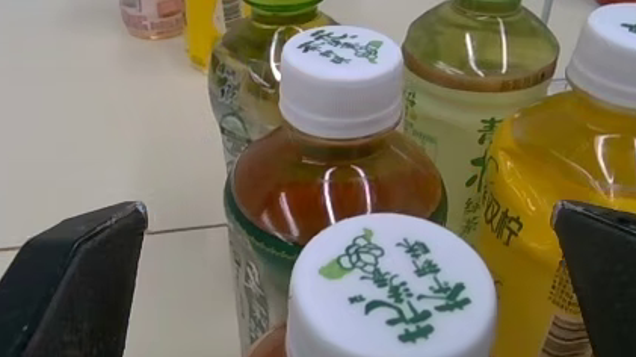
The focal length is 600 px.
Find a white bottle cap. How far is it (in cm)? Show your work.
Position in the image: (392, 321)
Edges: (287, 316), (493, 336)
Apparent size = √((493 - 287)² + (336 - 316)²) = 207 px
Actual size ≈ 2.8 cm
Depth = focal length × actual size / apparent size = 600 × 2.8 / 207 = 8.1 cm
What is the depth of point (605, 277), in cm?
8.7
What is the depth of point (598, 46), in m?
0.14
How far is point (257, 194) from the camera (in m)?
0.15
